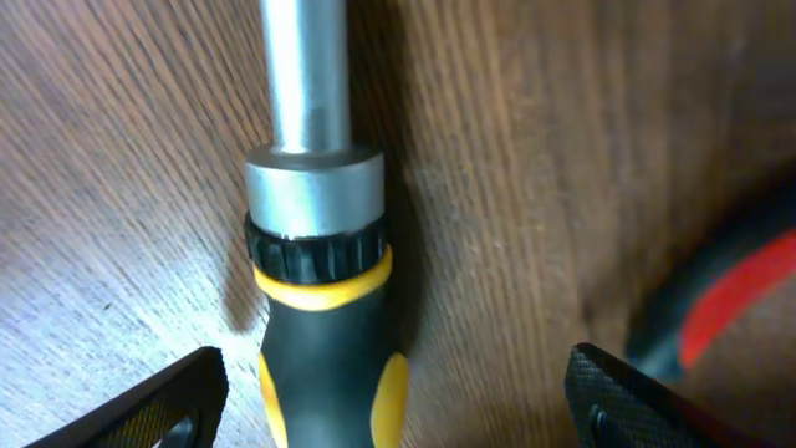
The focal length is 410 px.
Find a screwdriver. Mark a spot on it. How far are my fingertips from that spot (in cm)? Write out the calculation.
Where the fingertips would meet: pixel (395, 367), depth ~ 9.5 cm
Screwdriver: pixel (332, 362), depth ~ 7.1 cm
Forward = object depth - fingertip depth = 7.1 - 9.5 = -2.4 cm
Right of the fingertips ~ -1.1 cm
Down from the fingertips ~ -0.9 cm
Straight-line distance = sqrt(forward**2 + right**2 + down**2) = sqrt((-2.4)**2 + (-1.1)**2 + (-0.9)**2) = 2.8 cm
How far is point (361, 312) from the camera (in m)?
0.07
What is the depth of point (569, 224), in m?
0.09
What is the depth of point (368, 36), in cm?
6.9
